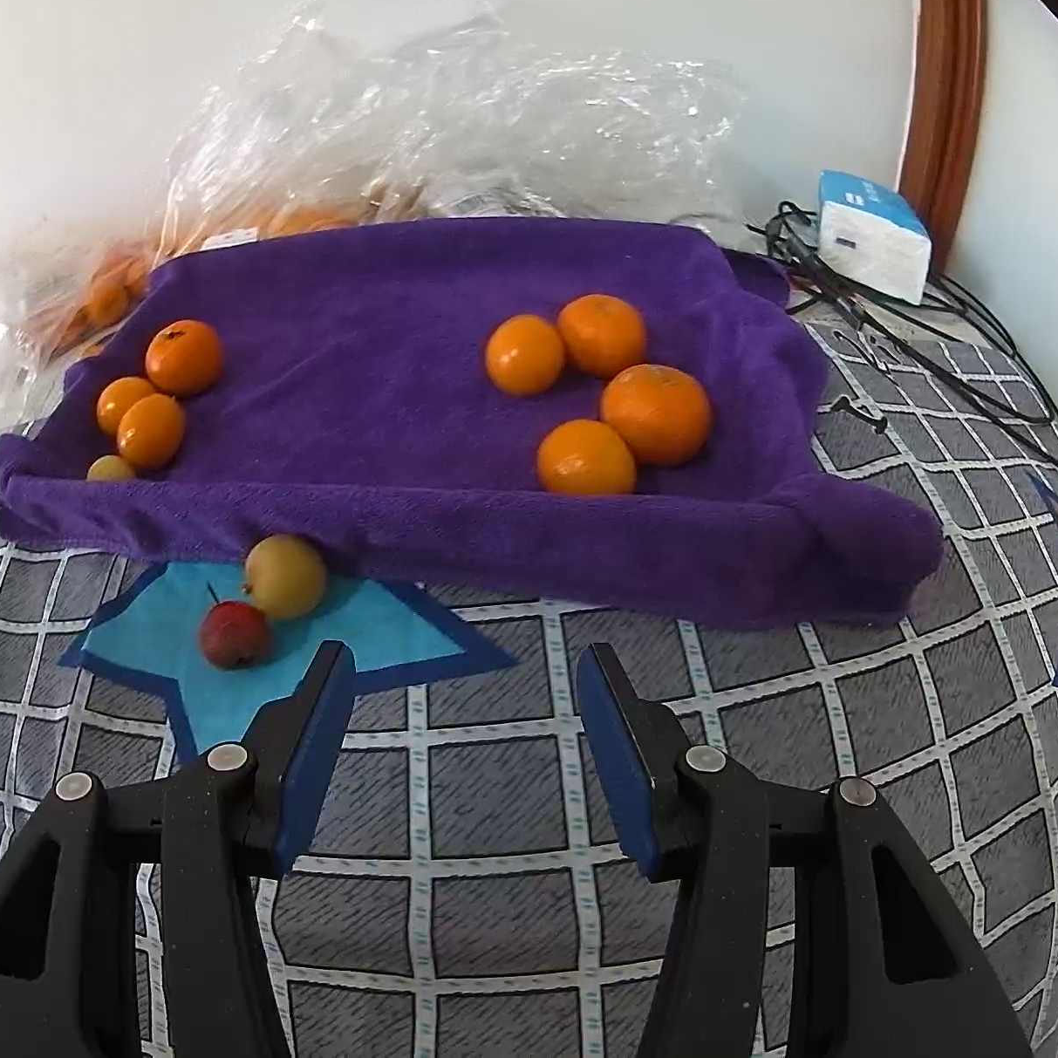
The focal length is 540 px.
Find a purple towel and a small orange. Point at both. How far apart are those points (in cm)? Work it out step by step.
Purple towel: at (356, 426), depth: about 22.0 cm
Small orange: at (583, 457), depth: about 16.8 cm
Difference across the image: about 8.6 cm
Depth difference = 22.0 - 16.8 = 5.2 cm
Straight-line distance = sqrt(difference across the image^2 + depth difference^2) = sqrt(8.6^2 + 5.2^2) = 10.0 cm
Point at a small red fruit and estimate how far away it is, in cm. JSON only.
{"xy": [235, 634], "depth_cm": 15.3}
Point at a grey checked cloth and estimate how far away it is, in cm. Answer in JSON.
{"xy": [496, 925], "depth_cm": 10.9}
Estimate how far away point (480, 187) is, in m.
0.291
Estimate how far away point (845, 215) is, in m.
0.258
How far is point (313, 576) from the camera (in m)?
0.165
